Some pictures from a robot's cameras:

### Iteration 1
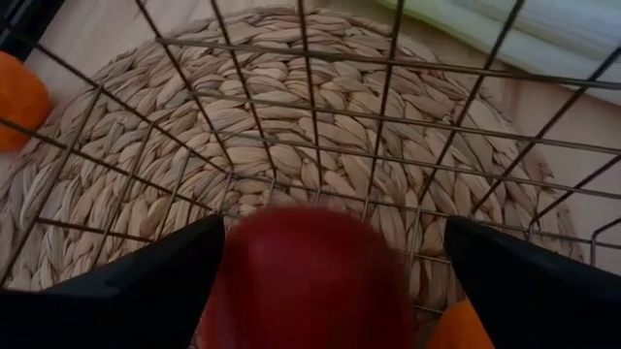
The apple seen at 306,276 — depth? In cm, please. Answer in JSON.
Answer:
{"estimate_cm": 9.5}
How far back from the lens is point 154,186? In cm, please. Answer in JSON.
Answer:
{"estimate_cm": 19.3}
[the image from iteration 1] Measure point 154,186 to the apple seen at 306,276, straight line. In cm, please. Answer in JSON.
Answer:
{"estimate_cm": 13.9}

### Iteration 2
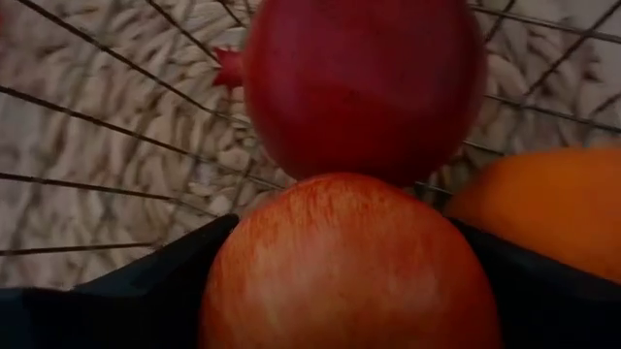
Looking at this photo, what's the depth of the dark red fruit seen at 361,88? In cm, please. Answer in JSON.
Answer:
{"estimate_cm": 8.4}
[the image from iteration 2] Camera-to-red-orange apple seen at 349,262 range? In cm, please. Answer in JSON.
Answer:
{"estimate_cm": 6.7}
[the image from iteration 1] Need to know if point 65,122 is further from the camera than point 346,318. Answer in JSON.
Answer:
{"estimate": true}
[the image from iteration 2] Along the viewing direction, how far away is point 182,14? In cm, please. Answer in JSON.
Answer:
{"estimate_cm": 18.1}
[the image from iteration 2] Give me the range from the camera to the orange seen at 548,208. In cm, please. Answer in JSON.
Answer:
{"estimate_cm": 8.7}
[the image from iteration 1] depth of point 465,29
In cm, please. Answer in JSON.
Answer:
{"estimate_cm": 20.8}
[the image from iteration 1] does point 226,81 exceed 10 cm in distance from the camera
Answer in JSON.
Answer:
{"estimate": true}
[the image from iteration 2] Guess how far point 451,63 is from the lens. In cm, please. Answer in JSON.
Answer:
{"estimate_cm": 8.7}
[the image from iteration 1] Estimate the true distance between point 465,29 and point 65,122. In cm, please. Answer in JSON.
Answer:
{"estimate_cm": 29.2}
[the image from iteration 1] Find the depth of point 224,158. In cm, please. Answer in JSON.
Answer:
{"estimate_cm": 20.6}
